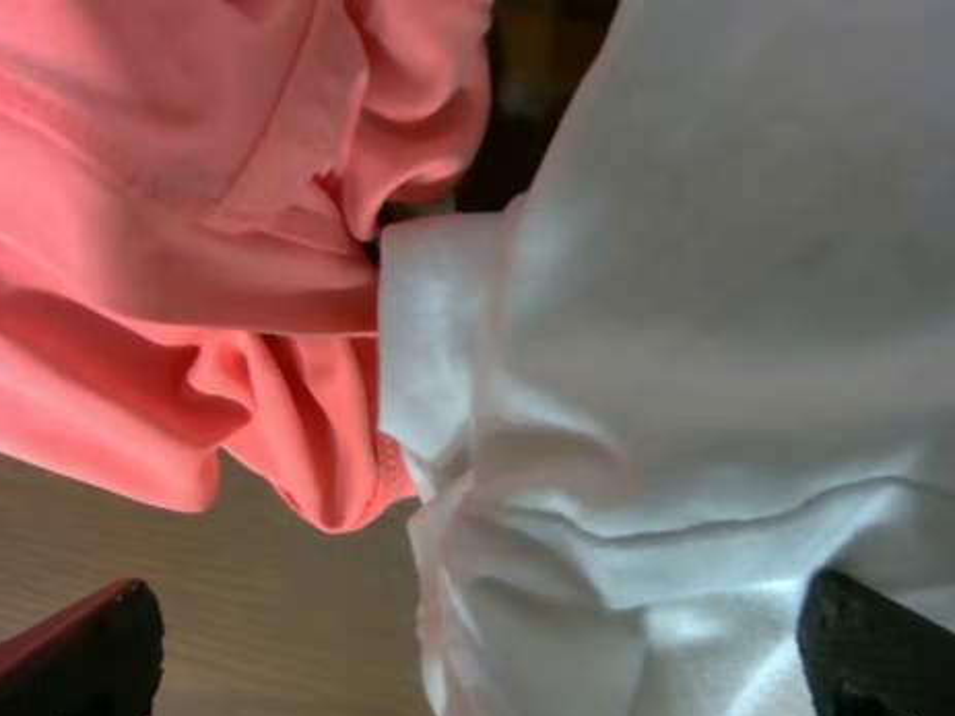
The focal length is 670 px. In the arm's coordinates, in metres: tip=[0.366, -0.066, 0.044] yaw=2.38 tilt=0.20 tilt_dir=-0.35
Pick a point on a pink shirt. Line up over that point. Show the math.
Pink shirt: at (106, 172)
Going straight down, the gripper lands at: (462, 598)
Offset right in the image ≈ -0.043 m
Offset up in the image ≈ 0.057 m
Image right, in the arm's axes = (cos(yaw), sin(yaw)) = (cos(2.38), sin(2.38)) = (-0.724, 0.690)
Image up, in the arm's axes = (-sin(yaw), cos(yaw)) = (-0.690, -0.724)
Move = offset right · image right + offset up · image up = -0.043 · (-0.724, 0.690) + 0.057 · (-0.690, -0.724) = (-0.008, -0.071) m
Target = tip + move = (0.366, -0.066) + (-0.008, -0.071) = (0.358, -0.137) m
Length of the move = √((-0.008)² + (-0.071)²) = 0.071 m
Lined up before the move (within 0.02 m)? 0.071 ≥ 0.02, so no
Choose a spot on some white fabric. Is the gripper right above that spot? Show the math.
White fabric: at (753, 364)
Going straight down, the gripper lands at: (462, 598)
Offset right in the image ≈ 0.036 m
Offset up in the image ≈ 0.033 m
Image right, in the arm's axes = (cos(yaw), sin(yaw)) = (cos(2.38), sin(2.38)) = (-0.724, 0.690)
Image up, in the arm's axes = (-sin(yaw), cos(yaw)) = (-0.690, -0.724)
Move = offset right · image right + offset up · image up = 0.036 · (-0.724, 0.690) + 0.033 · (-0.690, -0.724) = (-0.049, 0.001) m
Target = tip + move = (0.366, -0.066) + (-0.049, 0.001) = (0.317, -0.065) m
Length of the move = √((-0.049)² + 0.001²) = 0.049 m
Lined up (within 0.02 m)? 0.049 ≥ 0.02, so no
